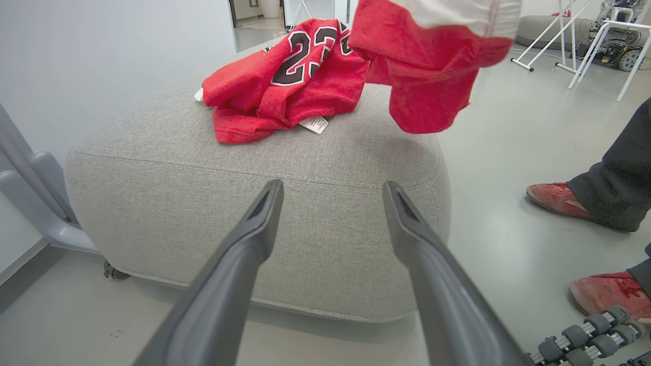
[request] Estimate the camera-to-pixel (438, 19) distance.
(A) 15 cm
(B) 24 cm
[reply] A
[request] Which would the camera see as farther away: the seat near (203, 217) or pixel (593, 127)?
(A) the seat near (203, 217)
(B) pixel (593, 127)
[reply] B
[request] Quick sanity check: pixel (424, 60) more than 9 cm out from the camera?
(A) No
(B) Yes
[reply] B
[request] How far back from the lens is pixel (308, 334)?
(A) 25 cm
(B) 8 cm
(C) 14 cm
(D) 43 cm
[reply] D
